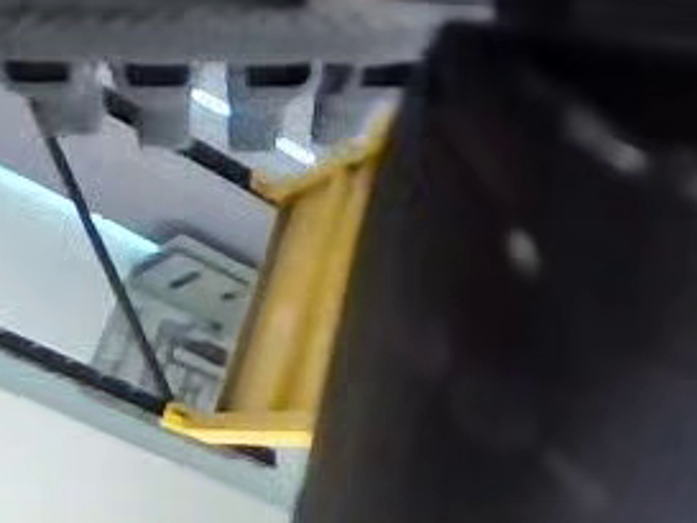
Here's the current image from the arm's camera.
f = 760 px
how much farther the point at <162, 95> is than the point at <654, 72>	4.5 centimeters.
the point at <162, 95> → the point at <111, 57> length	2.1 centimeters.
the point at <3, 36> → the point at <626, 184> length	5.1 centimeters.
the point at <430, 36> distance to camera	6.3 centimeters.
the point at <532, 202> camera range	4.9 centimeters.
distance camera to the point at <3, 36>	6.3 centimeters.
